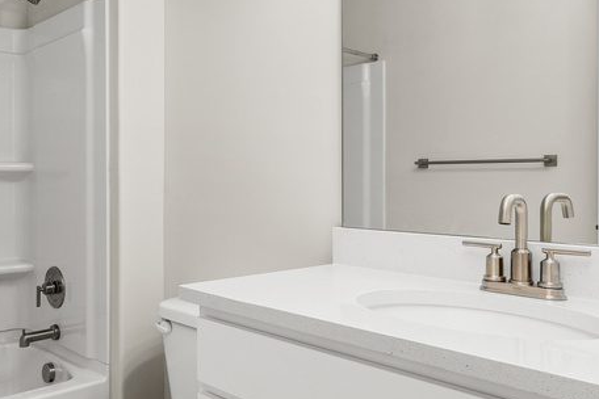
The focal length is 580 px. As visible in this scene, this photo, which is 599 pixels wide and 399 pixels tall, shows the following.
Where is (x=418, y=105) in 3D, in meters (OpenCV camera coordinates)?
(0.27, -0.23, 1.50)

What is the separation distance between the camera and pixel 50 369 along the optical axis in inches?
84.0

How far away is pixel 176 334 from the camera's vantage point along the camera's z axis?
5.77ft

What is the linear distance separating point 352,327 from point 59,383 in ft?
4.92

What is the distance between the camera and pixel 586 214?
4.13 ft

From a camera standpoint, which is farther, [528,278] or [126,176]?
[126,176]

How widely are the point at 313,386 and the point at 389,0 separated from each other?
100 cm

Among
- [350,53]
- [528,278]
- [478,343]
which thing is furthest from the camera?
[350,53]

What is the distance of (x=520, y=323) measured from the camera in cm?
119

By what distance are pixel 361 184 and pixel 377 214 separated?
3.6 inches

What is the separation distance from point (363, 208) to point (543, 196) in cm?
42

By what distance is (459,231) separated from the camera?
1.41 meters

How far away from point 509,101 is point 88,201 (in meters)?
1.44

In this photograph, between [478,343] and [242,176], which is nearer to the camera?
[478,343]

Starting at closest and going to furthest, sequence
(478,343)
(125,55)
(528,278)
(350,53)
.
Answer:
1. (478,343)
2. (528,278)
3. (350,53)
4. (125,55)

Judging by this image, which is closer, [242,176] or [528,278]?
[528,278]

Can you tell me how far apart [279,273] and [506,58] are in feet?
2.23

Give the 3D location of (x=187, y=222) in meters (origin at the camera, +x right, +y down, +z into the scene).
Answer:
(-0.41, 0.08, 2.06)

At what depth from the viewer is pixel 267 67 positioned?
177 cm

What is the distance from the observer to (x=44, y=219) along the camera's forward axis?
7.73 ft

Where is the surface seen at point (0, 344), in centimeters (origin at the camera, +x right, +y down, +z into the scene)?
(-129, 63, 233)

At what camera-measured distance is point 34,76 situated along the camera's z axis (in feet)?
7.90

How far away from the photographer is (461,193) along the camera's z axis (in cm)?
142
